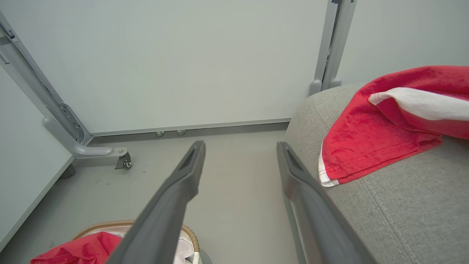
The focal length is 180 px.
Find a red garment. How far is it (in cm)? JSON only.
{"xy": [393, 122], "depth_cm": 23.8}
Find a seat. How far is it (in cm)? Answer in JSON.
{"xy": [403, 205], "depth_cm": 18.3}
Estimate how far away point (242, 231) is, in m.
0.495
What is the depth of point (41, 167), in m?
0.558
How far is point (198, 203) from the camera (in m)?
0.572
